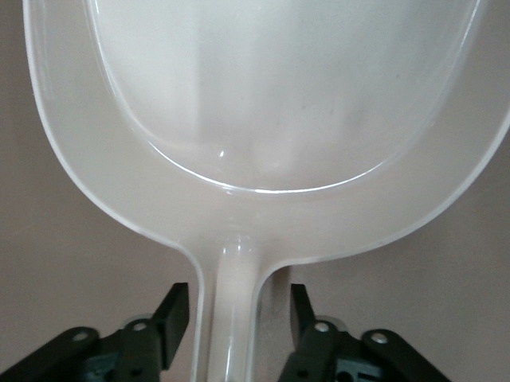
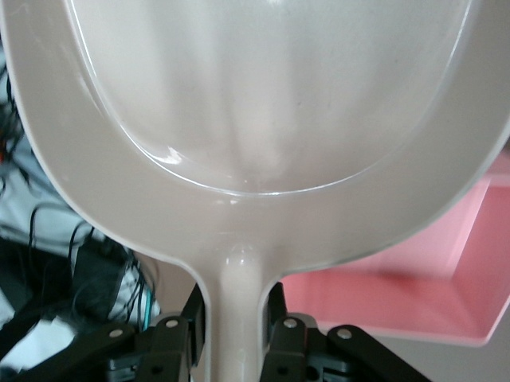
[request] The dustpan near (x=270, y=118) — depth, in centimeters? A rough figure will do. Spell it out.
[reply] eighteen centimetres
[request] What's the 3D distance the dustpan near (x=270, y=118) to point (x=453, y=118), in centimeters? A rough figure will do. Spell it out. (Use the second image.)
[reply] nine centimetres
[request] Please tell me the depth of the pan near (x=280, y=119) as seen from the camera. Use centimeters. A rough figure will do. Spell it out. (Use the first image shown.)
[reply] seventeen centimetres
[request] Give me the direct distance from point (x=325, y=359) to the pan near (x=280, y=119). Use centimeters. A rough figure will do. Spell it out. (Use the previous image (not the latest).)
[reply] twelve centimetres
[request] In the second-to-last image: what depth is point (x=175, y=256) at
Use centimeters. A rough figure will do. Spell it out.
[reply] twenty-two centimetres
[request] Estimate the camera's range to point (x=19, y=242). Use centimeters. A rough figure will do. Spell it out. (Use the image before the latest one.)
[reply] twenty-four centimetres
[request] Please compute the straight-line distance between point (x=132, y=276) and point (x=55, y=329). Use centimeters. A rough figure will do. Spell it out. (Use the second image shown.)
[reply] twenty-one centimetres
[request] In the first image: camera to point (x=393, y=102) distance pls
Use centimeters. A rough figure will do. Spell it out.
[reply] sixteen centimetres
